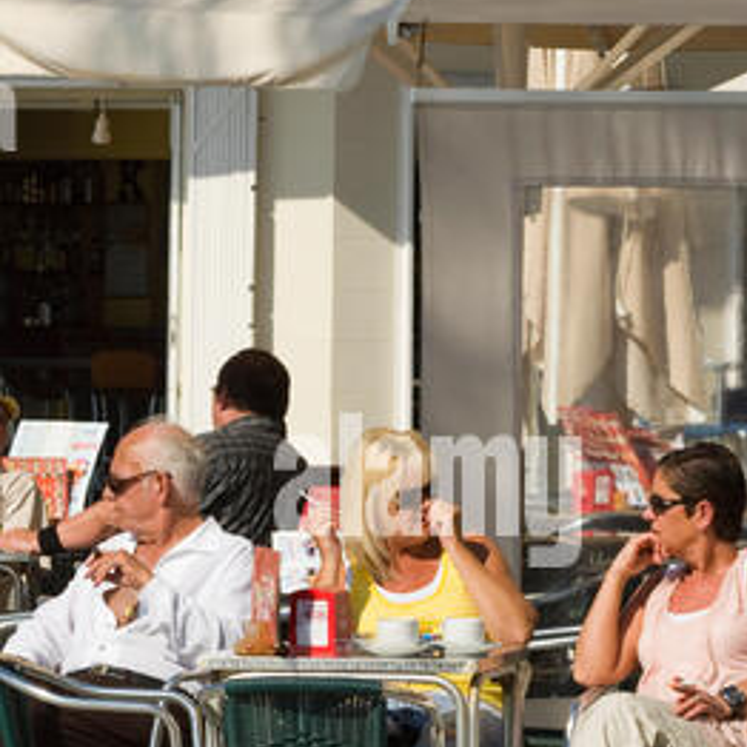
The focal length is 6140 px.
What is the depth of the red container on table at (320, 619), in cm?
1569.5
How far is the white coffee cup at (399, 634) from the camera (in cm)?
1606.2
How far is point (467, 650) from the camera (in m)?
16.125
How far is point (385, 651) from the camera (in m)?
15.922
